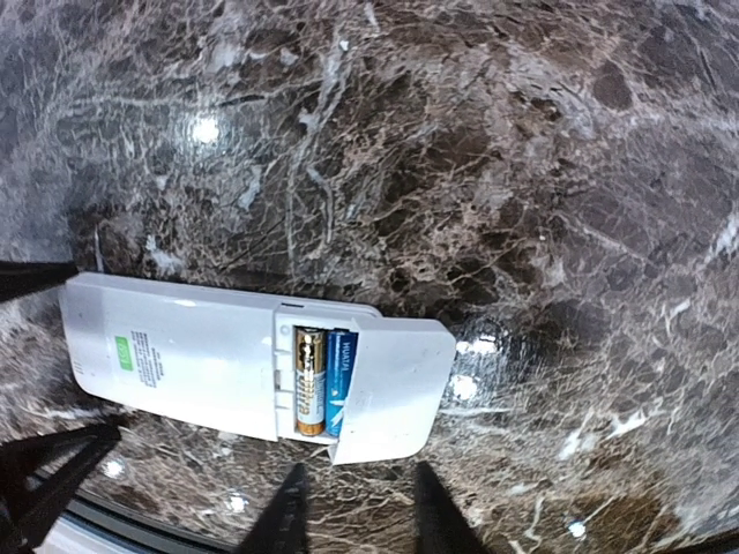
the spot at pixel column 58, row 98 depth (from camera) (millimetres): 129
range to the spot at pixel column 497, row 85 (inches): 4.4
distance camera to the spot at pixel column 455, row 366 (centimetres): 13.9
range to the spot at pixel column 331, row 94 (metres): 0.119
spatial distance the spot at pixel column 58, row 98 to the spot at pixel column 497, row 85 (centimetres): 18.1
